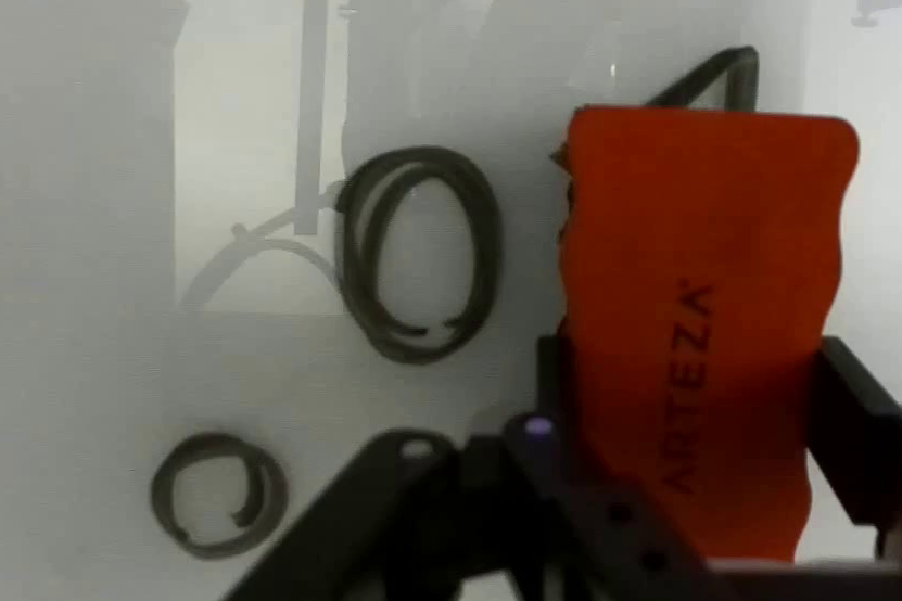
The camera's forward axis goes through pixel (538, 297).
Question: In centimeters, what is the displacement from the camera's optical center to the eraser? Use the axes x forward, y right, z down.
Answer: (15.2, 3.4, -0.6)

